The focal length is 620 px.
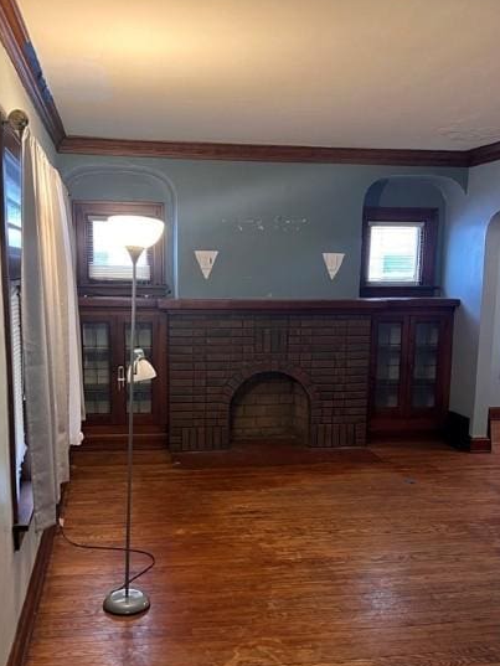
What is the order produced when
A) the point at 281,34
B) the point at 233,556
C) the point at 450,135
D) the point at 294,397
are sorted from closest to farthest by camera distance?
the point at 281,34, the point at 233,556, the point at 450,135, the point at 294,397

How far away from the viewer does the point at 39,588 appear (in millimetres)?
2780

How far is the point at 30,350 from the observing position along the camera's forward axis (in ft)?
7.86

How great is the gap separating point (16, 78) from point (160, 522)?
8.15 feet

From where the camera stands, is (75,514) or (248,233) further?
(248,233)

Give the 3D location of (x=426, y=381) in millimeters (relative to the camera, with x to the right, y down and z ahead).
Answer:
(1616, 452, 5723)

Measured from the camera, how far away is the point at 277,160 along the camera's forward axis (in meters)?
5.08

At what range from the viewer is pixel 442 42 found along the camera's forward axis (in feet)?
8.85

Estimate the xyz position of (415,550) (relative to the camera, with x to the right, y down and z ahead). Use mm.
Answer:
(927, 1221, 3419)

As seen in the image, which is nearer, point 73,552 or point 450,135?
point 73,552

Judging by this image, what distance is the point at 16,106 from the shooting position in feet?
8.81

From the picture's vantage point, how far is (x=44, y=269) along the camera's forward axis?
8.24 ft

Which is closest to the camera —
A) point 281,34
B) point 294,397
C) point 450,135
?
point 281,34

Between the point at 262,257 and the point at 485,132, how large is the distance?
1.85 m

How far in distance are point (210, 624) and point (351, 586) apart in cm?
77

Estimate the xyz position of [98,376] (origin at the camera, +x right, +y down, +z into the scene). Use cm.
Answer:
(-126, 36, 509)

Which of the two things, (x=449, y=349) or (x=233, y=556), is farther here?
(x=449, y=349)

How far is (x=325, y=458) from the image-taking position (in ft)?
16.6

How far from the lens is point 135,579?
2.97 meters

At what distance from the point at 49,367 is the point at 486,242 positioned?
3.93 meters

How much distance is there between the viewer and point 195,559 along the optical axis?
3.21 meters

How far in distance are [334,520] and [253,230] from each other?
2.47 meters

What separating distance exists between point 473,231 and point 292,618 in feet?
12.4
